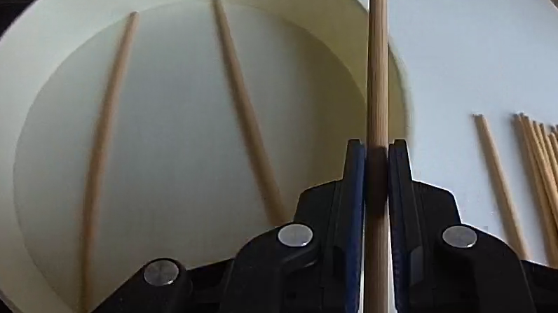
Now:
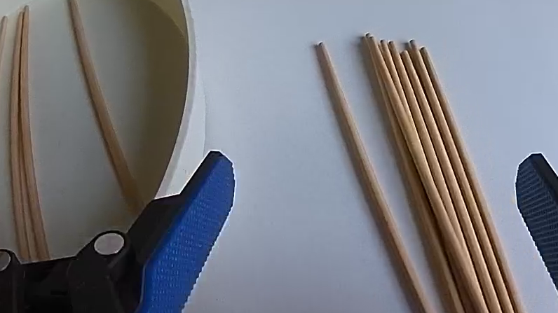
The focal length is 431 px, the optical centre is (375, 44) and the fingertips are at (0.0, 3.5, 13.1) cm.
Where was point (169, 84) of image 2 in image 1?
[336, 124]
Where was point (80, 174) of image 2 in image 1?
[220, 194]
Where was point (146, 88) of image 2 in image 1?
[310, 123]
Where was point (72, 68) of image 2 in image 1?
[217, 83]
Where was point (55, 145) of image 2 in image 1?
[188, 156]
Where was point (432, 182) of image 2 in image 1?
out of view
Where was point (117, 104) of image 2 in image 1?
[271, 131]
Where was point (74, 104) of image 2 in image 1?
[218, 120]
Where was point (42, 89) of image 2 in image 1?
[175, 97]
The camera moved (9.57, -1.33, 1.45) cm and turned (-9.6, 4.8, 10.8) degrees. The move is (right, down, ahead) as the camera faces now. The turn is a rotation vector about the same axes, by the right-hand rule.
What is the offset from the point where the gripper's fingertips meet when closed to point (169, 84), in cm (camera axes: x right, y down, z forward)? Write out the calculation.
In image 1: (336, 124)
Lens distortion: too large to triangulate
Depth by eye ≈ 26.0 cm
Right of the camera ≈ -13.6 cm
Down from the camera ≈ 2.7 cm
From the fingertips = (right, down, depth) - fingertips = (-13.6, 2.7, 26.0) - (0.0, 3.5, 13.1) = (-13.6, -0.8, 12.9) cm
Is that point where the fingertips would close? no
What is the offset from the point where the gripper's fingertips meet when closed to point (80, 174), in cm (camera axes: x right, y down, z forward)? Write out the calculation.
In image 1: (220, 194)
Lens distortion: too large to triangulate
Depth by eye ≈ 21.7 cm
Right of the camera ≈ -18.6 cm
Down from the camera ≈ 8.3 cm
From the fingertips = (right, down, depth) - fingertips = (-18.6, 8.3, 21.7) - (0.0, 3.5, 13.1) = (-18.6, 4.8, 8.6) cm
Is that point where the fingertips would close? no
